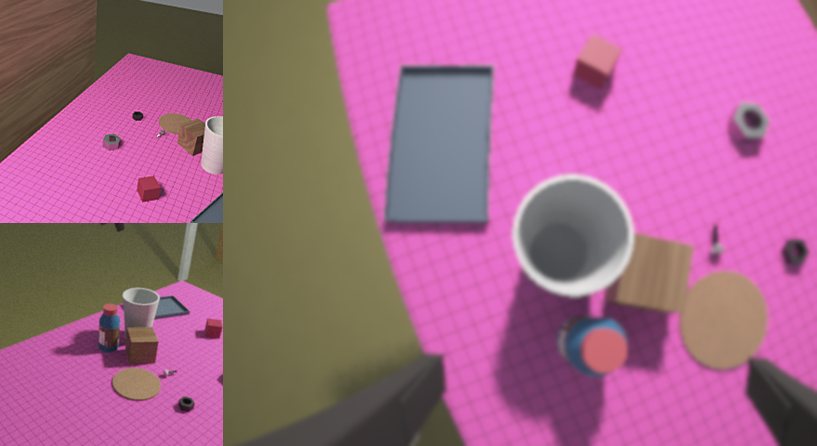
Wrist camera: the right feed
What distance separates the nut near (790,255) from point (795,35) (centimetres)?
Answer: 28.6 cm
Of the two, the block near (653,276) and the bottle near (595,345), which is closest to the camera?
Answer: the bottle
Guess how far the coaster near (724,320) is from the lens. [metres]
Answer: 0.399 m
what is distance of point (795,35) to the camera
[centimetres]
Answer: 46.5 cm
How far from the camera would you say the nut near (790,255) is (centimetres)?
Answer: 40.1 cm
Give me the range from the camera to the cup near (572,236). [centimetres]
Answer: 41.1 cm
